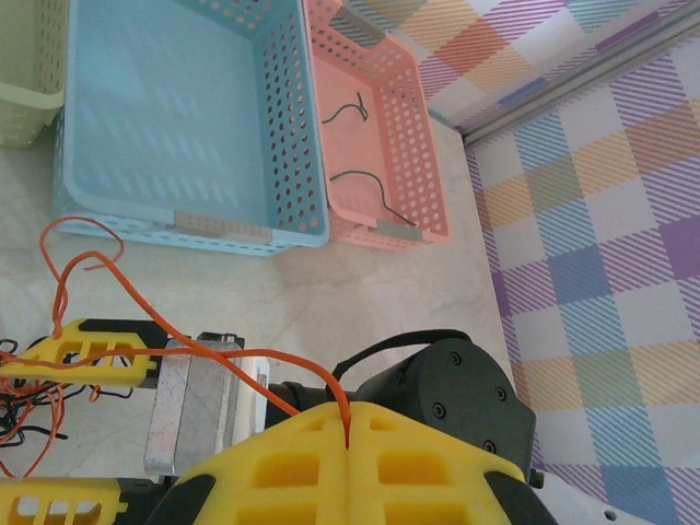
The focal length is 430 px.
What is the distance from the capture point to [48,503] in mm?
164

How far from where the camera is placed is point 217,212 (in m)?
0.407

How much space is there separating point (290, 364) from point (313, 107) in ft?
0.829

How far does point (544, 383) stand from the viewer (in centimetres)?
75.7

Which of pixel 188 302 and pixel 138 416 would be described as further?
pixel 188 302

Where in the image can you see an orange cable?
(347,420)

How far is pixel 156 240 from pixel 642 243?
0.708 m

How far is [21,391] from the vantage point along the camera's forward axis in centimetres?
26.6

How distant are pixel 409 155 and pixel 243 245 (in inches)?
12.12

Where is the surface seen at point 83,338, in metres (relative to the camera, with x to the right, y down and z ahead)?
(-0.115, 0.033, 0.189)

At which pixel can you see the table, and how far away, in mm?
[361,296], 517 mm

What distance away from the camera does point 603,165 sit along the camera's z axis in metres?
0.729

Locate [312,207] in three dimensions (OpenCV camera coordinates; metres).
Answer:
(-0.029, -0.053, 0.402)

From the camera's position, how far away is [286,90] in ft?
1.481

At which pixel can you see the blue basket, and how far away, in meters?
(191,224), 0.294 meters

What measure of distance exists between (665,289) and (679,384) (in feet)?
0.460

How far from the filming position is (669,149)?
66.3 cm

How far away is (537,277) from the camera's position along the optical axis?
787mm

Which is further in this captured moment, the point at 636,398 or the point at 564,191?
the point at 564,191

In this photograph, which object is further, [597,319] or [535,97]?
[535,97]
